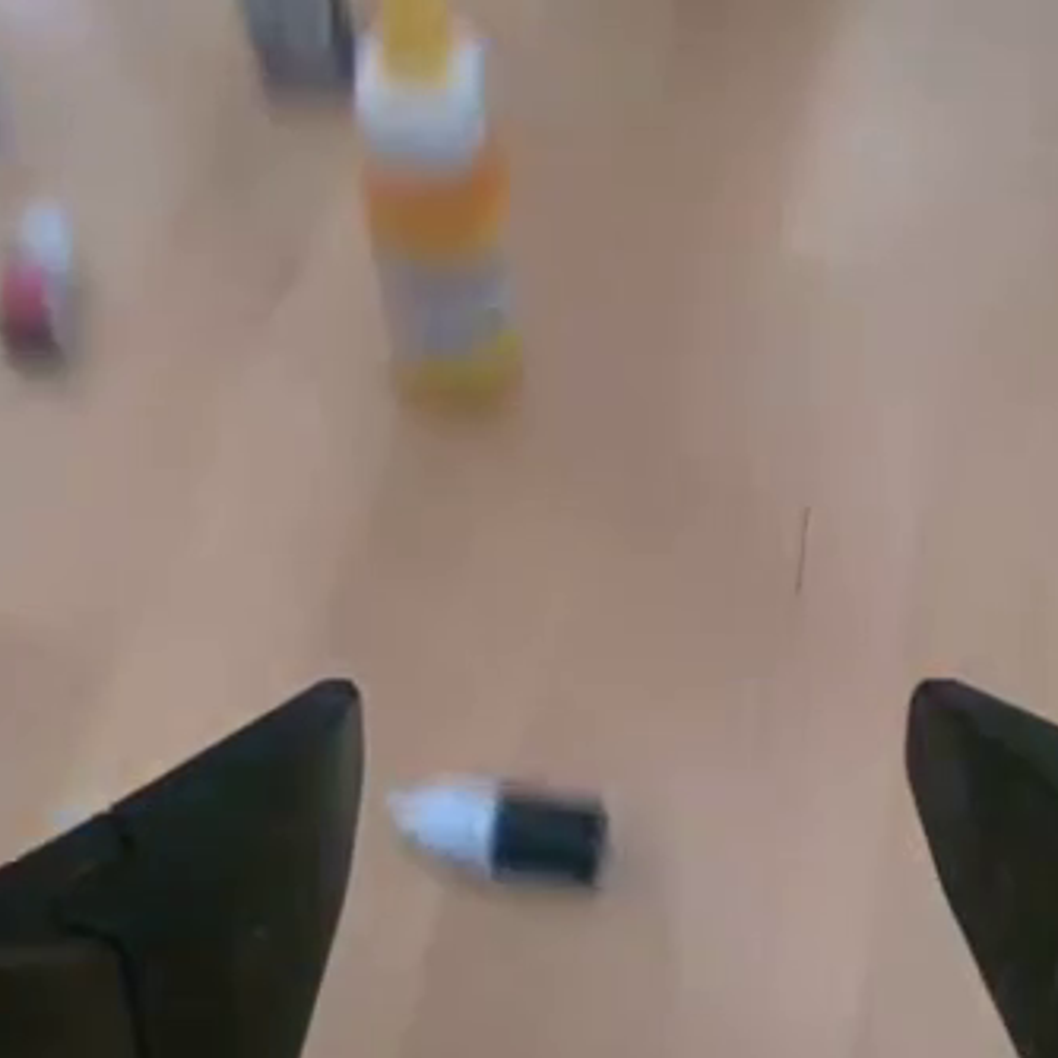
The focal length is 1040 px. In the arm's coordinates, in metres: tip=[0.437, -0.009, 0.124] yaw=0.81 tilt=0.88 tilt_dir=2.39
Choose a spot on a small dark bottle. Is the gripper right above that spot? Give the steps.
Small dark bottle: pixel (508, 831)
Spot straight below the gripper: (584, 954)
Error right in the picture ~ -0.016 m
Error up in the picture ~ 0.022 m
Picture right, in the arm's axes = (cos(yaw), sin(yaw)) = (cos(0.81), sin(0.81)) = (0.689, 0.724)
Picture up, in the arm's axes = (-sin(yaw), cos(yaw)) = (-0.724, 0.689)
Move = error right * picture right + error up * picture up = -0.016 * (0.689, 0.724) + 0.022 * (-0.724, 0.689) = (-0.027, 0.004) m
Target = tip + move = (0.437, -0.009) + (-0.027, 0.004) = (0.410, -0.005) m
Length of the move = sqrt((-0.027)**2 + 0.004**2) = 0.027 m
Lined up (within 0.02 m)? 0.027 >= 0.02, so no
